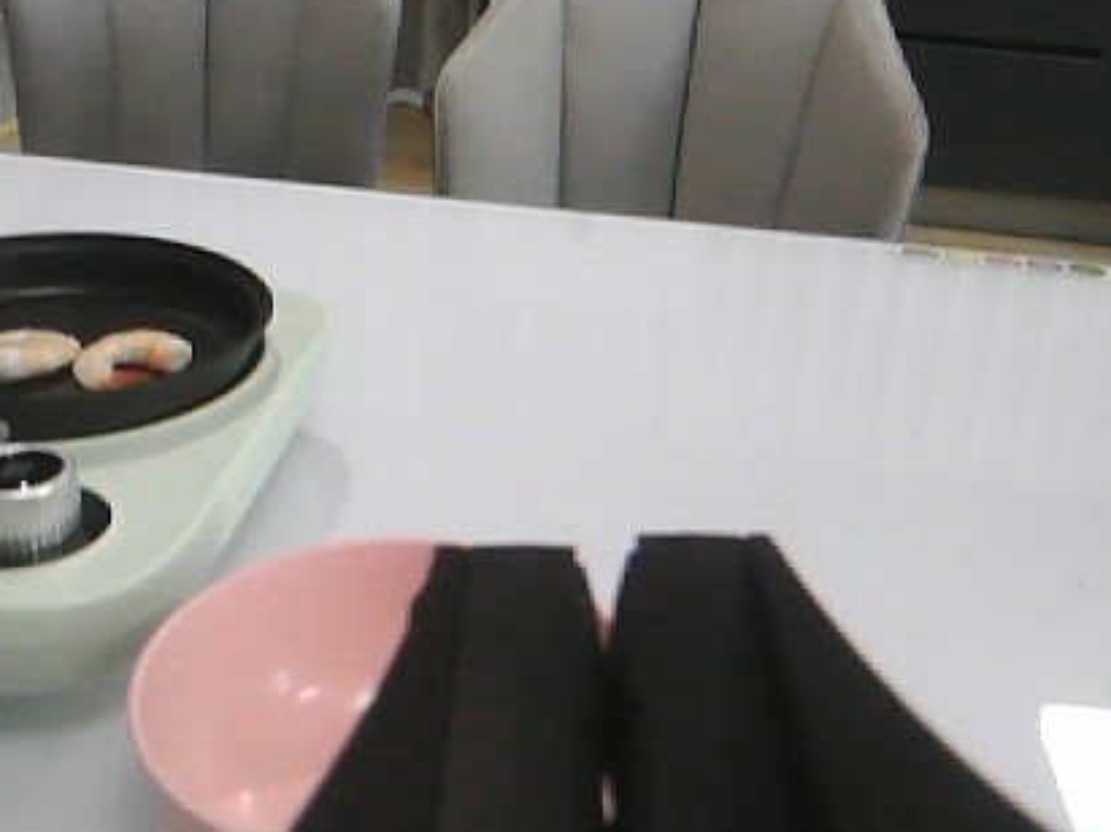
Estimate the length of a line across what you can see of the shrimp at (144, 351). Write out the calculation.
True size ≈ 4.2 cm
Opposite edges: (73, 372), (184, 340)
Size in pixels = √((184 − 73)² + (372 − 340)²) = 116 px
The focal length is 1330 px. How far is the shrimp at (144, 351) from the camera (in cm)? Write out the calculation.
Depth = focal length × true size ÷ size in pixels = 1330 × 4.2 ÷ 116 = 48.2 cm
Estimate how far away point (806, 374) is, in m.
0.710
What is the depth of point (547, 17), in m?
1.338
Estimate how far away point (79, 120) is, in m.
1.707
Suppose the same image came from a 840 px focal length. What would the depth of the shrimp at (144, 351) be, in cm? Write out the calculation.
Depth = focal length × true size ÷ size in pixels = 840 × 4.2 ÷ 116 = 30.4 cm
